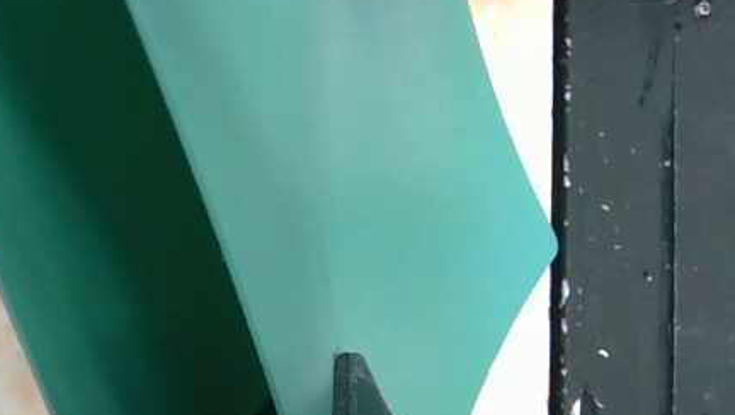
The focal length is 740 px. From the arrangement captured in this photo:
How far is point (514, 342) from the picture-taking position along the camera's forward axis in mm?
380

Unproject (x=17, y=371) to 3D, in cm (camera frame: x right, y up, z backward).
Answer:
(-16.4, -7.7, -33.0)

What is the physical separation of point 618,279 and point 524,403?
84 mm

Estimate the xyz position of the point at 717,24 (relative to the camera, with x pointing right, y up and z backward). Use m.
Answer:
(0.192, 0.100, -0.426)

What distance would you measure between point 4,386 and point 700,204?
0.370m

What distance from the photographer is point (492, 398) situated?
1.231ft

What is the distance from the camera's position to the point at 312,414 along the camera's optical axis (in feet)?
0.322

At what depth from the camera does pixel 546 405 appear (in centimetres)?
38.2

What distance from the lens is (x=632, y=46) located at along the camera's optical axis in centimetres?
41.7

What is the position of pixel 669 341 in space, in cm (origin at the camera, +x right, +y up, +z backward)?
(16.2, -7.2, -39.9)

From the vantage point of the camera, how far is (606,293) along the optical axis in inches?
15.59

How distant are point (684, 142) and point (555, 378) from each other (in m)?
0.148

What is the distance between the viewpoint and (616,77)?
41.3 centimetres

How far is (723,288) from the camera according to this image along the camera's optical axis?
40.7 centimetres

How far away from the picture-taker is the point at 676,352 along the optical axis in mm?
395
